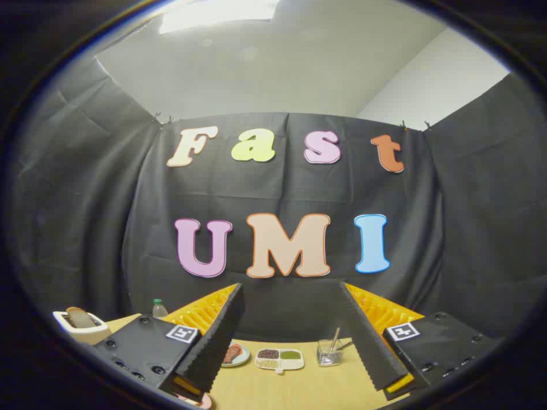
Prompt: What distance separates the point at 233,204 from the point at 244,86, in inches? Round it. Don't use digits.
Response: Ninety-three inches.

Prompt: I'm checking: the point at 244,86 further than 60 inches from the camera?
Response: Yes.

Prompt: Estimate how far from the lens the point at 441,256 is. In inches, please. Round it. Don't use digits.
Response: Twenty-nine inches.

Prompt: Find the depth of the point at 233,204. In inches, please. Round it. Don't use digits.
Response: Thirty-four inches.

Prompt: What's the camera depth reading for the point at 410,300, in inches? Round it. Don't use digits.
Response: Twenty-six inches.

Prompt: Tell me how far into the scene the point at 369,186 sits, measured from the camera. In inches, please. Round it. Don't use digits.
Response: Thirty-five inches.

Prompt: Depth estimate for the point at 223,168, please. In inches, please. Round it. Don't use digits.
Response: Thirty-seven inches.

Prompt: What's the depth to the point at 175,191, in inches? Round it. Don't use digits.
Response: Thirty-six inches.

